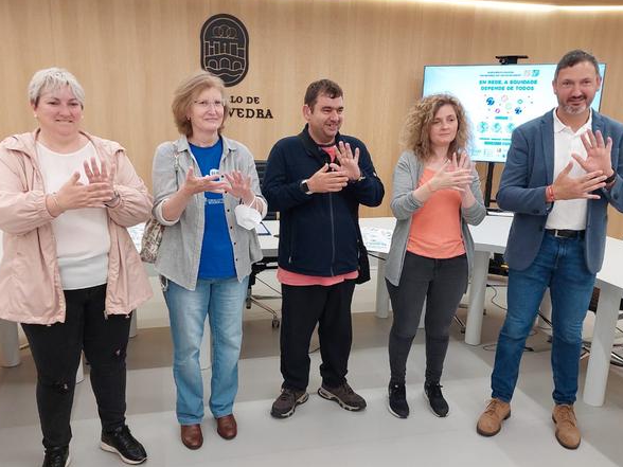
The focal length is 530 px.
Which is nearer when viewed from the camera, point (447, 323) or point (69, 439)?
point (69, 439)

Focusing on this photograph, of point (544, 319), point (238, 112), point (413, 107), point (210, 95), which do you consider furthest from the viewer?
point (238, 112)

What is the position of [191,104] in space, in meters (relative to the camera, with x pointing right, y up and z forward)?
(-0.47, 0.51, 2.09)

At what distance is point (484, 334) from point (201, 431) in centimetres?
226

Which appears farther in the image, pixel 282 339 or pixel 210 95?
pixel 282 339

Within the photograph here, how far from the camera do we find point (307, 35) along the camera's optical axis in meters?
5.27

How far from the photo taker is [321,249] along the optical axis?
7.72 ft

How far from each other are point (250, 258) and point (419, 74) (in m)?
4.03

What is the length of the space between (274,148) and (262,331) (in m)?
1.80

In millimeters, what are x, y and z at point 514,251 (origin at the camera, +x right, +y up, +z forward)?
(924, -83, 2422)

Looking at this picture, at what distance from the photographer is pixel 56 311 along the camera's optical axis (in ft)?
6.10

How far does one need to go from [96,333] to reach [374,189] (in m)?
1.30

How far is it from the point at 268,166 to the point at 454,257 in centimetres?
95

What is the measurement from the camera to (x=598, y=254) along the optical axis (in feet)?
7.57

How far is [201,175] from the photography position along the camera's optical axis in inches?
84.9

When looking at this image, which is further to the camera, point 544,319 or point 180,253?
point 544,319

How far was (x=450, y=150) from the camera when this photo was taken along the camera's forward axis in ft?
8.10

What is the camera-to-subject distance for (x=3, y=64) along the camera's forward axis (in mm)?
4593

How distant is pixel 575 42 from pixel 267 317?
4424 mm

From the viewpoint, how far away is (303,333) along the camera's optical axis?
8.32 ft

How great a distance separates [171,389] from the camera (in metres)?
2.94

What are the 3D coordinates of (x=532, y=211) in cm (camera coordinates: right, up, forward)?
(94, 9, 227)

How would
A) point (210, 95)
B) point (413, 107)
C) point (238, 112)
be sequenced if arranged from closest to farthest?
point (210, 95) → point (413, 107) → point (238, 112)
